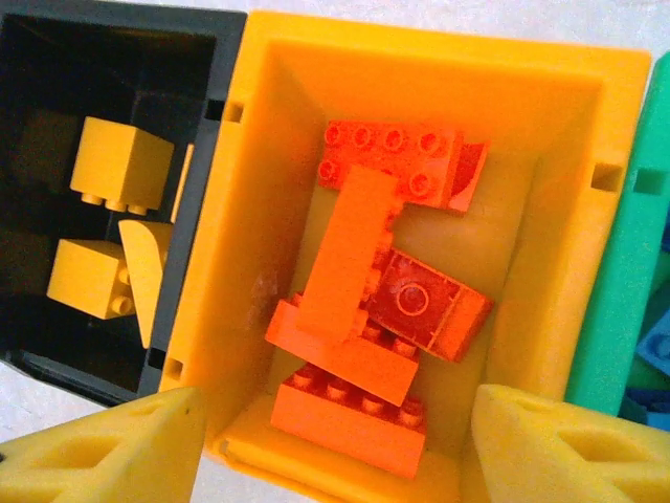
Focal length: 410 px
[request] need distance the point at [396, 381] to the point at [517, 167]
A: 0.16 metres B: 0.11 metres
[reply] B
[request] Who's farther from the camera here, the point at [411, 153] or the point at [492, 114]?
A: the point at [411, 153] B: the point at [492, 114]
[reply] A
[request] Estimate how far from the lens the point at [140, 463] is.
A: 0.06 metres B: 0.04 metres C: 0.03 metres D: 0.09 metres
[reply] A
